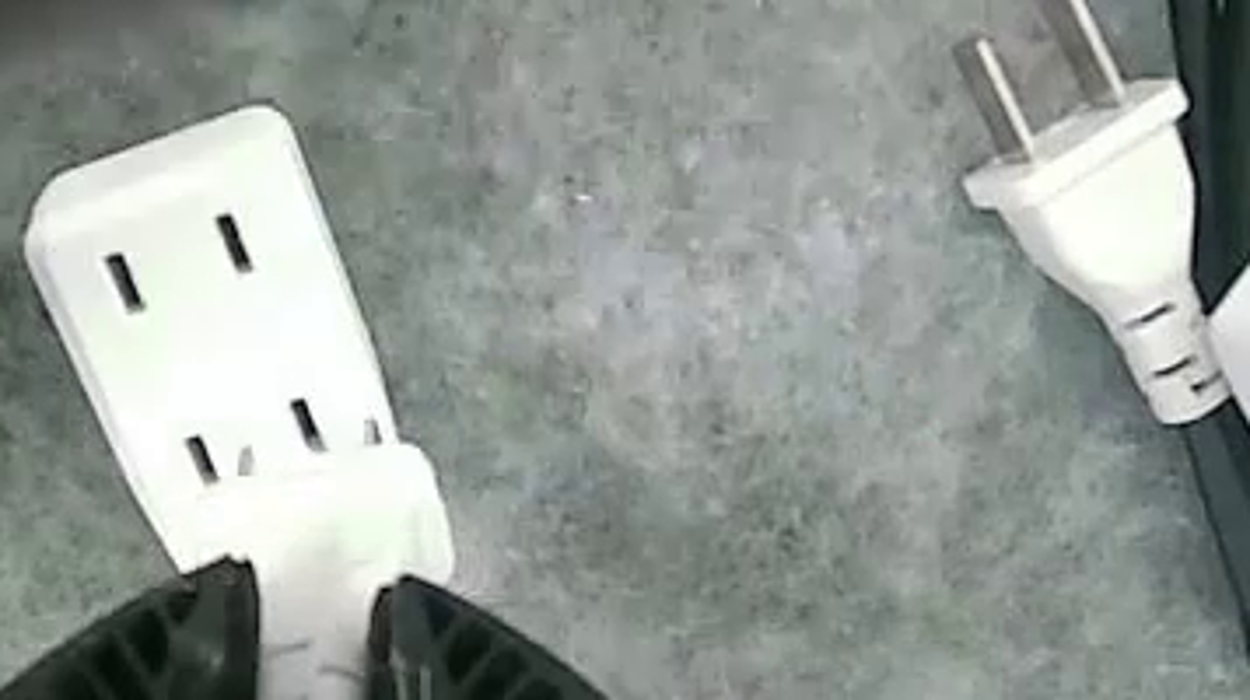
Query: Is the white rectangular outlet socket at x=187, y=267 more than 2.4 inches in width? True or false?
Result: False.
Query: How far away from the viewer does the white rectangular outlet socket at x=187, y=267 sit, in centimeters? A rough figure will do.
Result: 16
